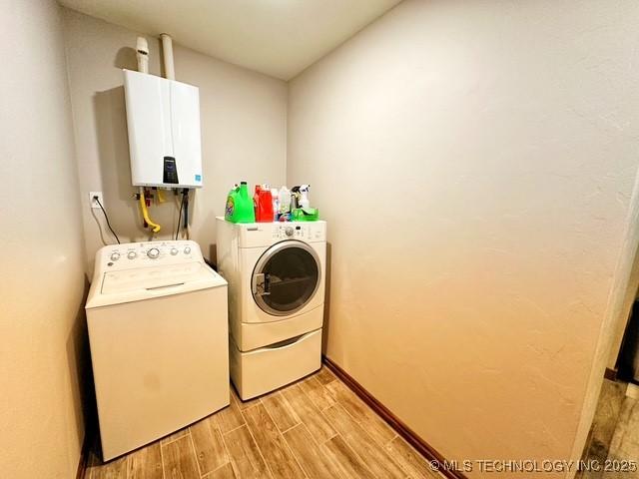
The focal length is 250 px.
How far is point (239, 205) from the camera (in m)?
1.558
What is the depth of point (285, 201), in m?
1.743
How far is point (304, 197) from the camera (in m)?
1.802
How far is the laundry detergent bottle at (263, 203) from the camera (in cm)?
160.5
